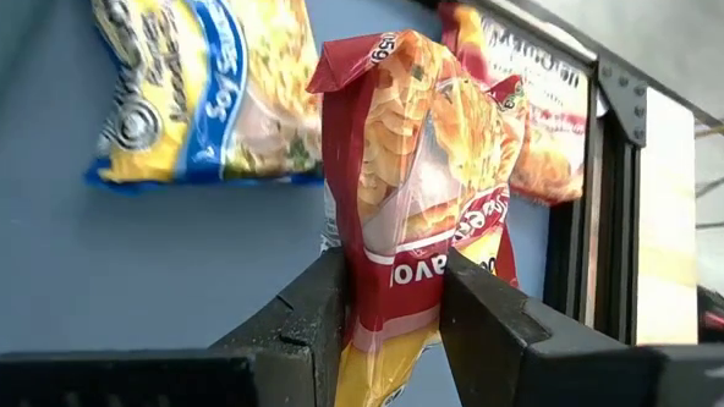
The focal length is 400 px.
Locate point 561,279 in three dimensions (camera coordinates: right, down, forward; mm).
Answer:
(139, 53, 277)

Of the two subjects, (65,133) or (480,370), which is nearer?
(480,370)

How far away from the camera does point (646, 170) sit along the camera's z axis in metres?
0.35

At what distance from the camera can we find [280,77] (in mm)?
195

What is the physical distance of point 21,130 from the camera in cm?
17.6

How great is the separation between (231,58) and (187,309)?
0.12 m

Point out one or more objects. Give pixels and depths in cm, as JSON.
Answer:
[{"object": "red packet", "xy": [423, 192], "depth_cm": 8.9}]

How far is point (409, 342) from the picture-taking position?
0.09 meters

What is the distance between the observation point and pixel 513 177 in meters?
0.26

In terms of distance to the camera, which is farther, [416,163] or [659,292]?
[659,292]

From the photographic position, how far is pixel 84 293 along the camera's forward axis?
177 mm

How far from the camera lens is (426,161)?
3.48 inches

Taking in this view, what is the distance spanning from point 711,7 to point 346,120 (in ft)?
9.89

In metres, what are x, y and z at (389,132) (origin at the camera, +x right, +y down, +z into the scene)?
(0.006, -0.015, 0.084)

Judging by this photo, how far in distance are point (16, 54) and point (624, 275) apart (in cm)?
39.2

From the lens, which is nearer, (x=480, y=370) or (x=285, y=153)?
(x=480, y=370)

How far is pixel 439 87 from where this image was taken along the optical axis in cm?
9.1

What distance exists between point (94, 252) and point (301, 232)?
0.10m
